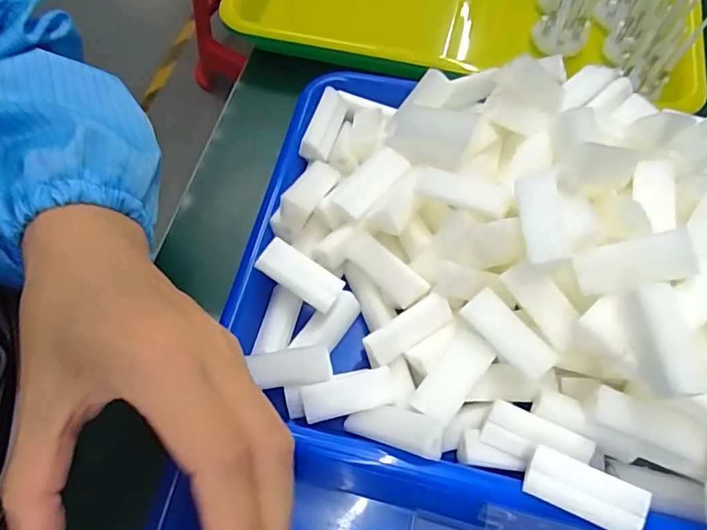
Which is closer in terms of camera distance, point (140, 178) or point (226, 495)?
point (226, 495)

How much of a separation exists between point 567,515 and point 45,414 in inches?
8.34

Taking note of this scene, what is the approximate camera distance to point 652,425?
0.24 metres

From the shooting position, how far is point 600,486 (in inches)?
9.19

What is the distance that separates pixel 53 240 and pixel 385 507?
19.7cm

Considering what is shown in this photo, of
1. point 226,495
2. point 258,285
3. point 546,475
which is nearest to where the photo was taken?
point 226,495

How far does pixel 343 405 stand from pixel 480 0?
0.39 m

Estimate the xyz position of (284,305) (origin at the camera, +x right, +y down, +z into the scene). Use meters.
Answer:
(-0.038, 0.022, 0.289)

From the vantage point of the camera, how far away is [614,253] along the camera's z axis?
0.25 m

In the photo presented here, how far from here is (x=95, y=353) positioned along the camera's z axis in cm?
17.2

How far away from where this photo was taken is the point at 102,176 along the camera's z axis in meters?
0.24

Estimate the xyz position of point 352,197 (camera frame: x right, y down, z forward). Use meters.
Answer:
(-0.001, -0.037, 0.294)

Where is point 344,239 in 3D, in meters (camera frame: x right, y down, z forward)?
(-0.005, -0.014, 0.297)

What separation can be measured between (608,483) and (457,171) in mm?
158

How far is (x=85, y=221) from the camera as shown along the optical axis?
22.8 cm

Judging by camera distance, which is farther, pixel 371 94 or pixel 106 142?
pixel 371 94

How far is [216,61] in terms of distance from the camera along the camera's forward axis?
3.901ft

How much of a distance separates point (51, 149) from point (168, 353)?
119mm

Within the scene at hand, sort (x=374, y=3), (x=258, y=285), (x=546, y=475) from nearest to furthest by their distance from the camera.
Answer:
(x=546, y=475) → (x=258, y=285) → (x=374, y=3)

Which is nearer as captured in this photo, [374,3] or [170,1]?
[374,3]

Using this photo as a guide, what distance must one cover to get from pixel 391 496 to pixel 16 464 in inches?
6.47

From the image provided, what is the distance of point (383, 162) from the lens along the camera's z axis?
304 mm

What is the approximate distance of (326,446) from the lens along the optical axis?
9.82 inches
